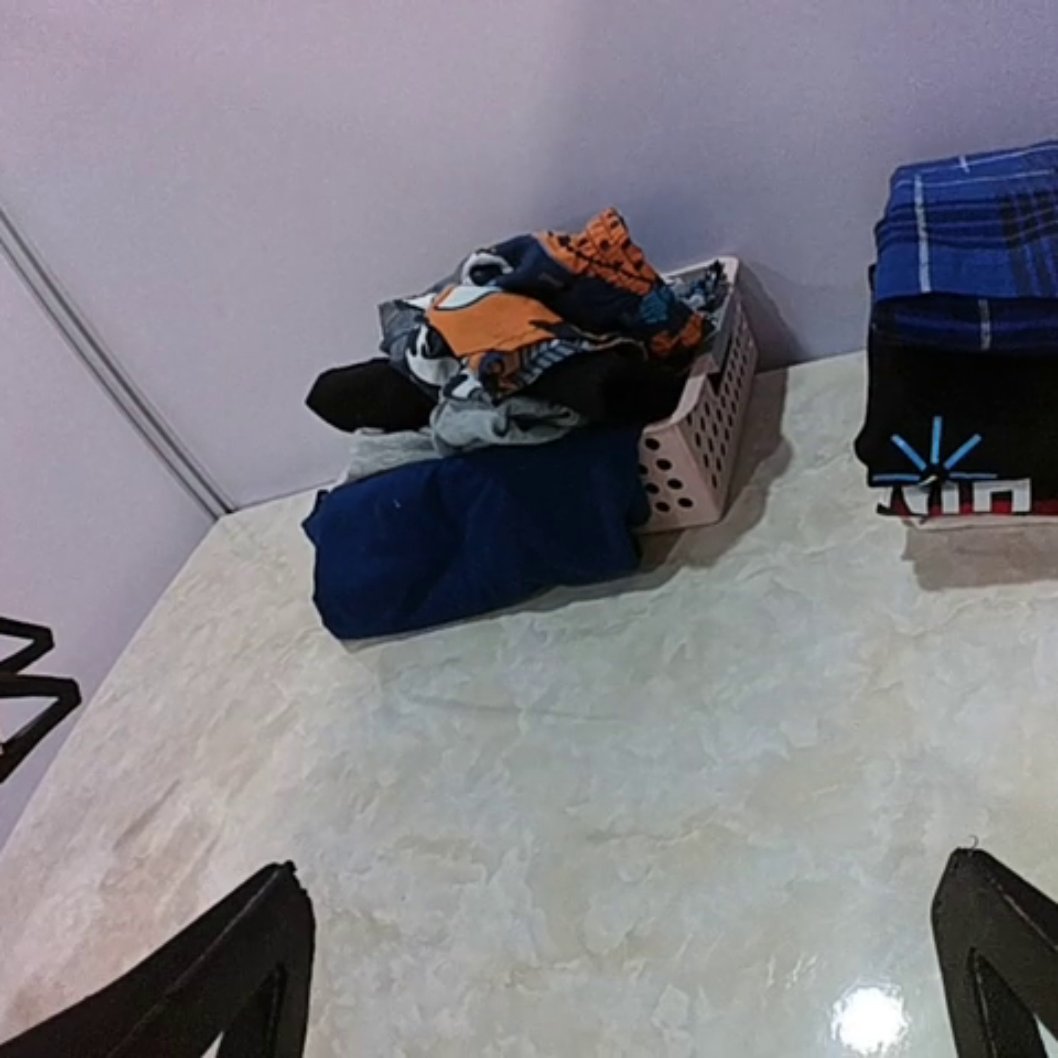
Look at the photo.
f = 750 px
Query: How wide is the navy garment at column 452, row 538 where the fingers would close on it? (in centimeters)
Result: 10.0 cm
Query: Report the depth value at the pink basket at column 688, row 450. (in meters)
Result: 0.404 m
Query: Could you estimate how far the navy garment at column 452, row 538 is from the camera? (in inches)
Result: 18.0 in
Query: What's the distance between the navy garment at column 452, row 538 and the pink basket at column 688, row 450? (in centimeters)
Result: 15.7 cm
